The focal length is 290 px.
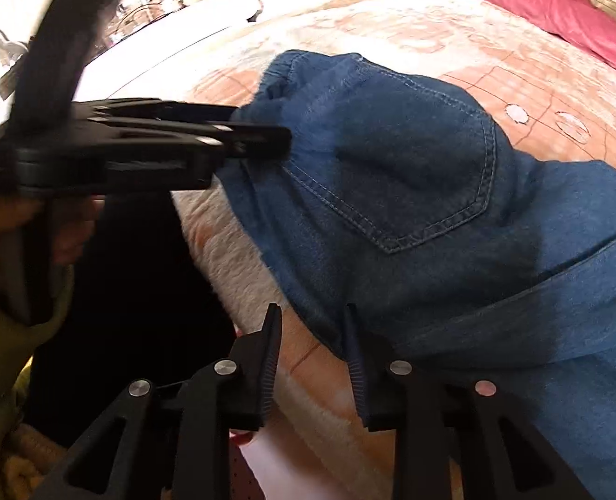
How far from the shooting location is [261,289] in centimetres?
16.3

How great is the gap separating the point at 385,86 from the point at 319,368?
15.6cm

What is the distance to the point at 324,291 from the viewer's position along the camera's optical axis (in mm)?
130

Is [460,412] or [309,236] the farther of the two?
[309,236]

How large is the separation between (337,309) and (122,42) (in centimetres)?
132.2

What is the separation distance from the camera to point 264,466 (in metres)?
0.445

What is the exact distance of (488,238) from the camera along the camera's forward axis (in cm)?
10.9

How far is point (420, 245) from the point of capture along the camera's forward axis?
0.402 ft

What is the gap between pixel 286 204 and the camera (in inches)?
5.76

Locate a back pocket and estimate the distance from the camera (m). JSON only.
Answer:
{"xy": [411, 170], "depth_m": 0.128}

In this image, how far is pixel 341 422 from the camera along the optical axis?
0.120 meters

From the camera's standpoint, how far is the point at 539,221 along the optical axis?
0.331ft

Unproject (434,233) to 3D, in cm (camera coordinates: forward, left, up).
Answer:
(12.2, -5.8, 0.8)

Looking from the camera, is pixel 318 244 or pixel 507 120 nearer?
pixel 318 244

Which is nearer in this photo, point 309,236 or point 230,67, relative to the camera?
point 309,236

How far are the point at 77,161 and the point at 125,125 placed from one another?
3.2cm

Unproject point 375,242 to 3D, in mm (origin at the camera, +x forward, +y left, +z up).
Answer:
(130, -31, 3)

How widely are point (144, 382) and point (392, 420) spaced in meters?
0.070
